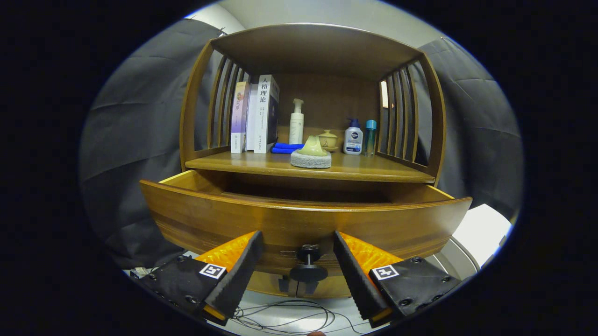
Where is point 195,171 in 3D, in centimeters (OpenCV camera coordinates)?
(-22.1, -0.7, 25.9)

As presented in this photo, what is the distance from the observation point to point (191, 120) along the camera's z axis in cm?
24.2

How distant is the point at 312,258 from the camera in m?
0.124

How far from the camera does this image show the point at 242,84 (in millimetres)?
329

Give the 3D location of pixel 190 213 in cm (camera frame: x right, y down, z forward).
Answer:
(-12.8, 5.1, 13.5)

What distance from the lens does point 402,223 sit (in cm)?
13.2

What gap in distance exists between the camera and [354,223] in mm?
132

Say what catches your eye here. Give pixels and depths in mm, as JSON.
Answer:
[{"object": "blue cloth", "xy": [286, 146], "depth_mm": 411}, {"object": "small lidded pot", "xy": [328, 138], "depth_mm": 468}, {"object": "white pump bottle", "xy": [295, 122], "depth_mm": 450}, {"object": "lotion bottle", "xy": [352, 138], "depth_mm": 469}, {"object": "countertop", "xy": [355, 170], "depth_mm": 256}]

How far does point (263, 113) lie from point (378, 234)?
15.64 inches

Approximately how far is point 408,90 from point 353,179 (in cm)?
36.6

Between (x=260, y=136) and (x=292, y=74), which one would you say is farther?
(x=292, y=74)

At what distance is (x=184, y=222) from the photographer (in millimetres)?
140

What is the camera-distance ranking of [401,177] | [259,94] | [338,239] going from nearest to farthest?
[338,239], [401,177], [259,94]

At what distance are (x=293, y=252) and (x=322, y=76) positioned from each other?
2.123ft

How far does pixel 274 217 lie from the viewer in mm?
132

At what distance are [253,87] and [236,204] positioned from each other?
16.01 inches

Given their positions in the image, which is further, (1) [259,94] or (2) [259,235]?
(1) [259,94]

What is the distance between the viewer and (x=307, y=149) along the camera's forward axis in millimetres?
260
